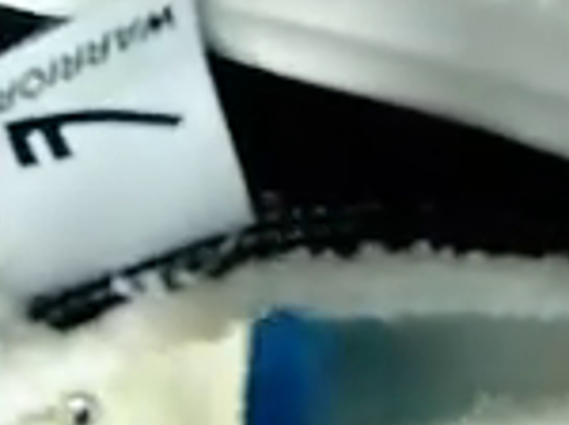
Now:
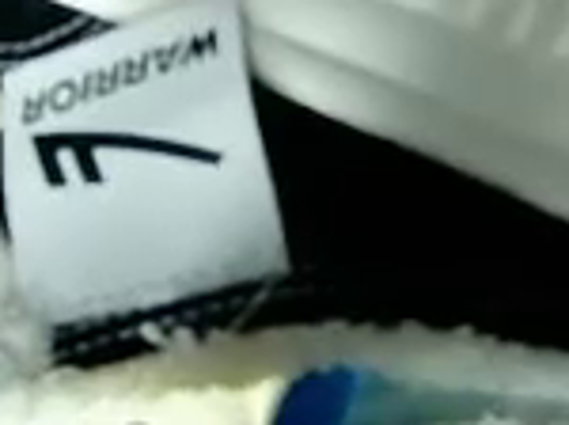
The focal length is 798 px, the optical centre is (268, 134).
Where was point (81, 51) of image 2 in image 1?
[47, 41]
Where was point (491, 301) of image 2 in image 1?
[452, 220]
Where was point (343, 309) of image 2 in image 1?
[307, 241]
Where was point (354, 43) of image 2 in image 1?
[307, 10]
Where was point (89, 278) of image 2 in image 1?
[61, 248]
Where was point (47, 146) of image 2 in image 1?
[18, 131]
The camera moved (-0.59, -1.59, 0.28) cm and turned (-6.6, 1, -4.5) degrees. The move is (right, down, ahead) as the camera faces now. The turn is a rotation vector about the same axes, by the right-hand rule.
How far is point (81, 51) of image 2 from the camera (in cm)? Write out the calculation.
Same point in image 1: (47, 41)
Lens distortion: too large to triangulate
Estimated depth ≈ 10.8 cm
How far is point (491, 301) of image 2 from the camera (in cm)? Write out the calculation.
Same point in image 1: (452, 220)
Lens distortion: too large to triangulate
Estimated depth ≈ 8.5 cm
